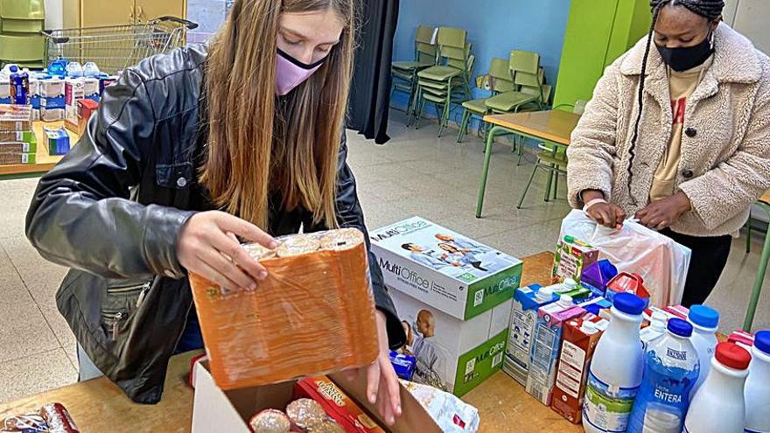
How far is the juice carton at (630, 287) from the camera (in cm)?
134.9
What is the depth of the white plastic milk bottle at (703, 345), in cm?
105.5
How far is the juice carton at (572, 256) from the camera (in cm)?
149.0
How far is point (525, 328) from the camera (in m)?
1.275
